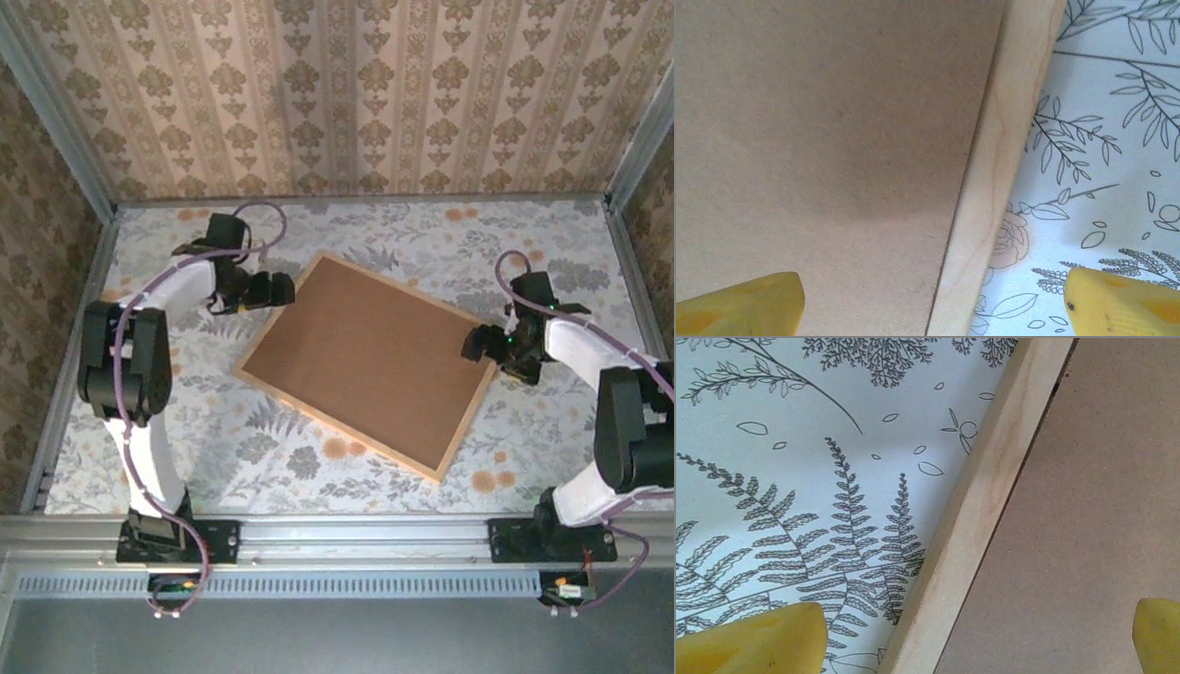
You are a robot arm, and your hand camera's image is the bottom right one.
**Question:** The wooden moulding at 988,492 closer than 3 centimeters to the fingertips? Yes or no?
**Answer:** No

